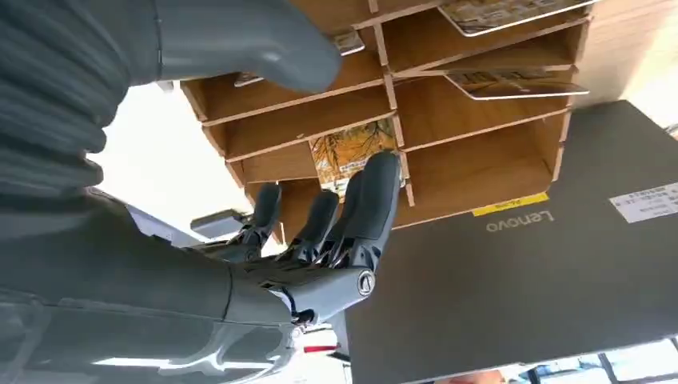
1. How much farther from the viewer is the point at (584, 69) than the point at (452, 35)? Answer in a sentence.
It's 16.7 centimeters farther away.
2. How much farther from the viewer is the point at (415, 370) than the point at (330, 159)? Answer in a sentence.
It's 4.0 centimeters farther away.
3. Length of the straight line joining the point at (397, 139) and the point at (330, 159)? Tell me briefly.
approx 4.6 centimeters
